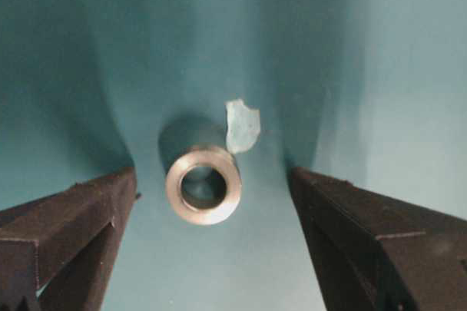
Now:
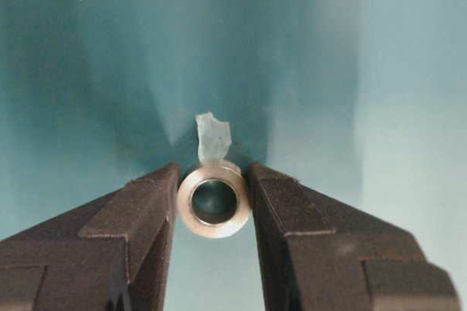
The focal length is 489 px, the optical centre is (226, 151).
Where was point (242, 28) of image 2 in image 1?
[276, 14]
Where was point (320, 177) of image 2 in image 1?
[349, 168]
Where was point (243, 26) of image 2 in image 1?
[277, 12]
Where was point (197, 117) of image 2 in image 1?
[227, 104]
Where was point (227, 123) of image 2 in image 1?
[257, 110]
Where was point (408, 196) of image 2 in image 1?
[436, 189]
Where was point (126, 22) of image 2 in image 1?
[159, 5]
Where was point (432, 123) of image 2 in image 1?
[464, 116]
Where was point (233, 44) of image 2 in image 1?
[267, 31]
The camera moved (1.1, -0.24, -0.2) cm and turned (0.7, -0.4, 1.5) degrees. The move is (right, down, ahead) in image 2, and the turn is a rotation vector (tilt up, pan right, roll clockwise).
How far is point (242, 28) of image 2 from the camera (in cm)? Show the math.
Match in image 1: (276, 14)
Lens distortion: small
Corrected for the turn = (276, 14) rotated by (-0.7, 0.4, -1.5) degrees = (276, 19)
Disparity in x = 276 - 242 = 34 px
Pixels from centre = 276 - 226 = 50 px
Depth = (focal length · move right - pixels from centre · move ahead) / disparity = (489 · 1.1 - 50 · (-0.2)) / 34 = (537.9 - (-10)) / 34 = 547.9 / 34 = 16.1 cm
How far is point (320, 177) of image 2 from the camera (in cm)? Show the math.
Match in image 1: (349, 168)
Lens distortion: small
Corrected for the turn = (349, 168) rotated by (-0.7, 0.4, -1.5) degrees = (353, 171)
Disparity in x = 353 - 320 = 33 px
Pixels from centre = 353 - 226 = 127 px
Depth = (focal length · move right - pixels from centre · move ahead) / disparity = (489 · 1.1 - 127 · (-0.2)) / 33 = (537.9 - (-25.4)) / 33 = 563.3 / 33 = 17.1 cm
